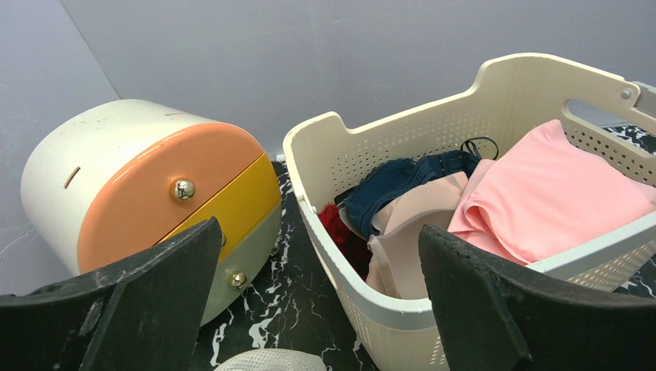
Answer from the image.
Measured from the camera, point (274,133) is 65.7 cm away.
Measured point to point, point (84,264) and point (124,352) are 24.2 cm apart.
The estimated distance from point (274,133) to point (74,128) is 35.4 cm.
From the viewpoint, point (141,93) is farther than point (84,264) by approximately 33.4 cm.
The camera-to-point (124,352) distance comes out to 7.9 cm.
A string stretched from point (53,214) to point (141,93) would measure 37.3 cm.
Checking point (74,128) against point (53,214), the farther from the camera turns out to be point (74,128).
